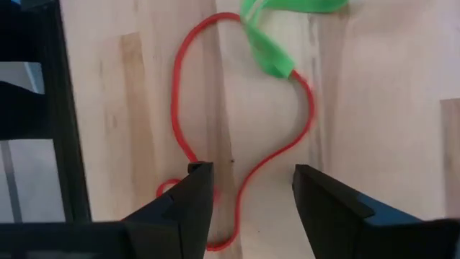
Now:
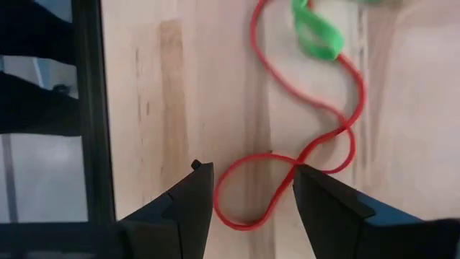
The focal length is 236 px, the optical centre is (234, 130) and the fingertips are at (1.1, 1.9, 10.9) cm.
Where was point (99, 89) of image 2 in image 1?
[67, 101]
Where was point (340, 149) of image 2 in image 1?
[295, 158]
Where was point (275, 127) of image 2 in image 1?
[235, 139]
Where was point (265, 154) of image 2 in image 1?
[228, 164]
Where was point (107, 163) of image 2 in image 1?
[80, 172]
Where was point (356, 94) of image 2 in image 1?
[308, 108]
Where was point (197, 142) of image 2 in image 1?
[163, 156]
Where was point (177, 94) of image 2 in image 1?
[142, 106]
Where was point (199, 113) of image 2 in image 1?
[163, 129]
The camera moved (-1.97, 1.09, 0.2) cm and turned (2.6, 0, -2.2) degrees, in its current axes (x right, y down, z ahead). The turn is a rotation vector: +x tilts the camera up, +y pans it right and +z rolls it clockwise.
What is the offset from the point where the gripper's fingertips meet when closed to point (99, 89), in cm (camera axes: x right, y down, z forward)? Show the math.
In image 1: (67, 101)
Lens distortion: small
With the camera's turn undone = (67, 101) rotated by (-2.6, 0, 2.2) degrees = (69, 105)
Shift in x = 69 - 99 = -30 px
Pixels from centre = 69 - 234 = -165 px
Depth = (focal length · move right - pixels from centre · move ahead) / shift = (236 · (-1.97) - (-165) · 0.2) / (-30) = (-464.92 - (-33)) / (-30) = -431.92 / (-30) = 14.4 cm
Right of the camera = (x - centre x) · depth / focal length = (99 - 234) · 14.4 / 236 = -8.2 cm
Down from the camera = (y - centre y) · depth / focal length = (89 - 130) · 14.4 / 236 = -2.5 cm
Offset = (right, down, depth) - fingertips = (-8.2, -2.5, 14.4) - (1.1, 1.9, 10.9) = (-9.3, -4.4, 3.5) cm
Would the fingertips close on that exact spot? no
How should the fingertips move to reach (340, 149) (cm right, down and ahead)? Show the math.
In image 1: (295, 158)
Lens distortion: small
With the camera's turn undone = (295, 158) rotated by (-2.6, 0, 2.2) degrees = (294, 171)
Shift in x = 294 - 340 = -46 px
Pixels from centre = 294 - 234 = 60 px
Depth = (focal length · move right - pixels from centre · move ahead) / shift = (236 · (-1.97) - 60 · 0.2) / (-46) = (-464.92 - 12) / (-46) = -476.92 / (-46) = 10.4 cm
Right of the camera = (x - centre x) · depth / focal length = (340 - 234) · 10.4 / 236 = 4.7 cm
Down from the camera = (y - centre y) · depth / focal length = (149 - 130) · 10.4 / 236 = 0.8 cm
Offset = (right, down, depth) - fingertips = (4.7, 0.8, 10.4) - (1.1, 1.9, 10.9) = (3.6, -1.1, -0.5) cm
Would the fingertips close on that exact spot? maybe
